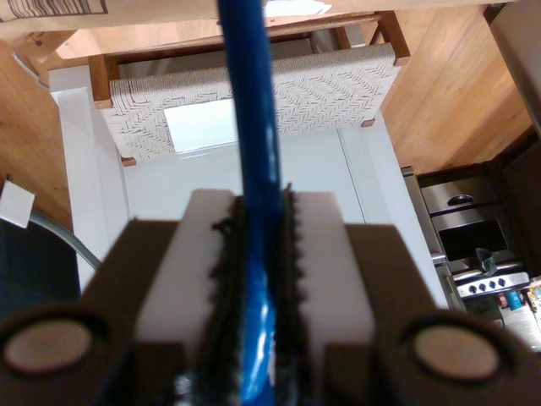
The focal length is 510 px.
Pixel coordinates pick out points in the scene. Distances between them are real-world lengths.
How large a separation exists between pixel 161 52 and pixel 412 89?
1.227 metres

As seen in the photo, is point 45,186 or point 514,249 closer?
point 45,186

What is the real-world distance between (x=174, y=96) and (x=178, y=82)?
0.129 feet

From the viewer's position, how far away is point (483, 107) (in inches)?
109.76

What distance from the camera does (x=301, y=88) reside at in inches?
56.14

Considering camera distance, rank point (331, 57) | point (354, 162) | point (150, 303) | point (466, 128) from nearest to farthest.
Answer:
1. point (150, 303)
2. point (331, 57)
3. point (354, 162)
4. point (466, 128)

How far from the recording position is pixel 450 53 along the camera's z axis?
220.7cm

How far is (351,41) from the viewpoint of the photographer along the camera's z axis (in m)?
1.686

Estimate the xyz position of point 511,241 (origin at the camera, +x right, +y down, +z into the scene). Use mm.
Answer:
(1632, 280, 3600)

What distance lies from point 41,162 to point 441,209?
2.637 m

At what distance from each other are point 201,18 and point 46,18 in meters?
0.116

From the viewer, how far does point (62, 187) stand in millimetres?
2476

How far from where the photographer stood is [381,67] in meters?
1.421

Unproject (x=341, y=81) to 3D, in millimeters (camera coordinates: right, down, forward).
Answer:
(183, -335, 1446)

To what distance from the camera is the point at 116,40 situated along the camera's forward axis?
0.540 meters

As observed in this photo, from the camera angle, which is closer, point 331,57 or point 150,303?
point 150,303

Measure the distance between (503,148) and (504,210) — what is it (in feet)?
1.632

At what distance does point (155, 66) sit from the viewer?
1742 mm

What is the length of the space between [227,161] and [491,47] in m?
1.357

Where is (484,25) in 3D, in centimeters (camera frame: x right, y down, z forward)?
(83.5, -70.3, 208.1)

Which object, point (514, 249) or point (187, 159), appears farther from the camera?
point (514, 249)

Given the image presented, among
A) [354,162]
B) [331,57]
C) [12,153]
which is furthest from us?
[12,153]

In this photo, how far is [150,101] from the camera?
1.315 meters
